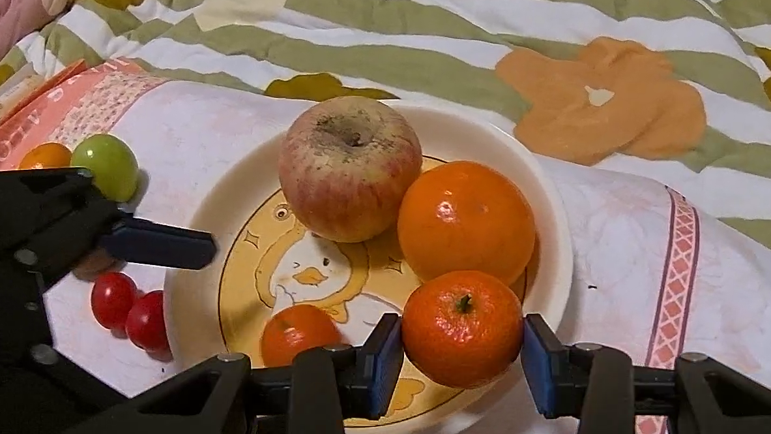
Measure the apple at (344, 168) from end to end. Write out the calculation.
True size ≈ 6.9 cm
Edges: (313, 231), (378, 102)
Size in the image = √((378 − 313)² + (231 − 102)²) = 144 px
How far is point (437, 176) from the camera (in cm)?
21.2
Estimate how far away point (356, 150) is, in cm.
21.2
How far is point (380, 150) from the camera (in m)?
0.215
